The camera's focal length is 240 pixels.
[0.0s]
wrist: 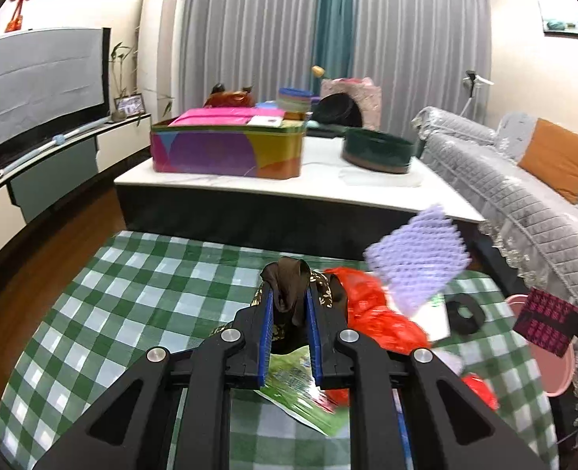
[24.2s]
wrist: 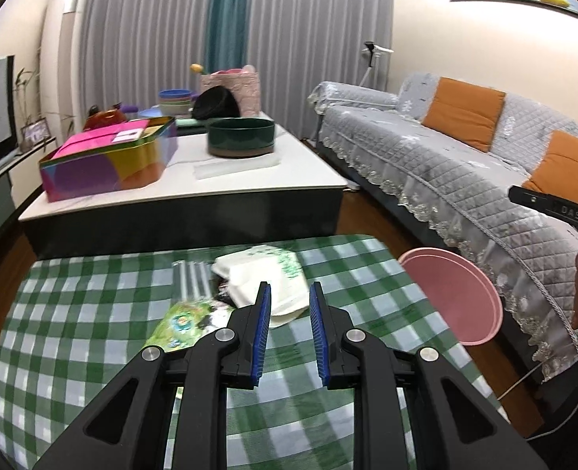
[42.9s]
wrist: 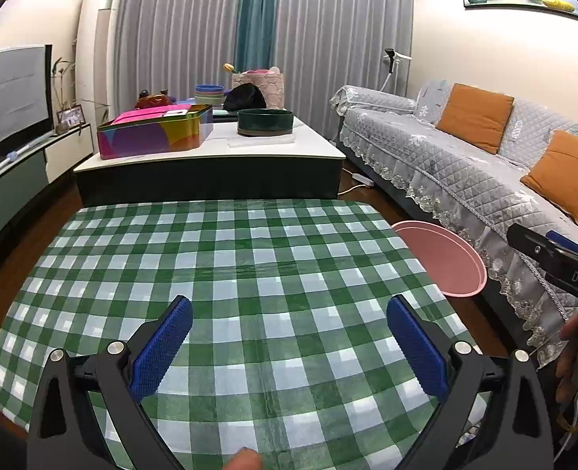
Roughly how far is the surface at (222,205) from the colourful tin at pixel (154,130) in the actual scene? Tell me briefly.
Around 20.9 cm, point to point.
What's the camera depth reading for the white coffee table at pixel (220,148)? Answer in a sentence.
That's 45.0 cm.
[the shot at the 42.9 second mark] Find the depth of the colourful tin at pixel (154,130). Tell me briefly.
Depth: 39.2 cm.
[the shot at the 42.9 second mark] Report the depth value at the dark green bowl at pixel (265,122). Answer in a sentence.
That's 51.6 cm.
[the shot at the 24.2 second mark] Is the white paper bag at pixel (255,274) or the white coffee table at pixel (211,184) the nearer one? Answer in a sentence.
The white paper bag is the nearer one.
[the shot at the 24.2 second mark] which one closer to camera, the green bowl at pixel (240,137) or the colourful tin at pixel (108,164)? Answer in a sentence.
The colourful tin is nearer.
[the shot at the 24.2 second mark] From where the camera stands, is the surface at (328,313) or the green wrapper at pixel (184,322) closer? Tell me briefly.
The surface at (328,313), by the look of it.
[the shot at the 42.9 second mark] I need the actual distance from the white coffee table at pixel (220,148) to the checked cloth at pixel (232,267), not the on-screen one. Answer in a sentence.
The distance is about 25.6 cm.
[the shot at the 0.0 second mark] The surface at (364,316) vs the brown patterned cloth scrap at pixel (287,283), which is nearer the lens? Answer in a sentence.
The brown patterned cloth scrap at pixel (287,283) is in front.
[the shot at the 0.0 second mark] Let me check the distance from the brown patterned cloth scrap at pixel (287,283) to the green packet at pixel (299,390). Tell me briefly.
Close to 12.9 cm.
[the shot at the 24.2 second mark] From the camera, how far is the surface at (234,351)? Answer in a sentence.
It's 7.2 cm away.
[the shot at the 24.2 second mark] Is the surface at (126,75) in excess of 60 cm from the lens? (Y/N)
Y.
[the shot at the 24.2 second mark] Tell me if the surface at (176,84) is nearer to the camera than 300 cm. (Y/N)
Y.
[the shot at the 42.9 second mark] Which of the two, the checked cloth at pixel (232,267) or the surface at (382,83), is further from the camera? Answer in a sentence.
I think the surface at (382,83).
